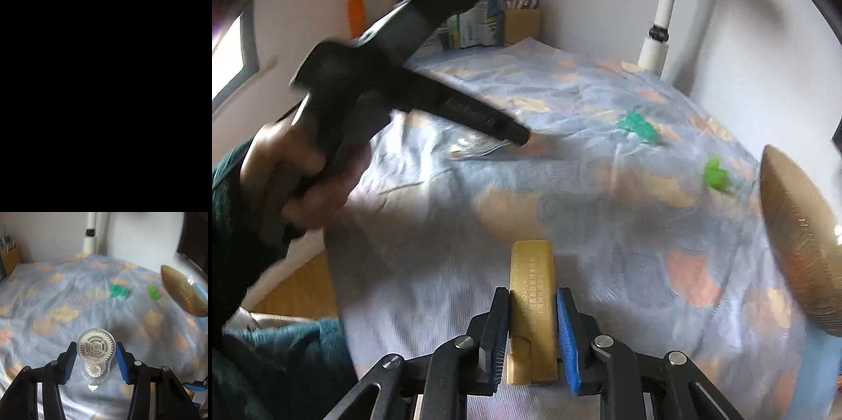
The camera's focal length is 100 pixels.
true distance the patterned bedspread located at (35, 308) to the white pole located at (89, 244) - 26.0 centimeters
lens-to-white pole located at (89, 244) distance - 26.4 centimeters
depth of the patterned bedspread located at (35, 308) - 17.3 centimeters
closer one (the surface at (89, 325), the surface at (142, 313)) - the surface at (89, 325)
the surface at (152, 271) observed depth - 38.8 centimeters
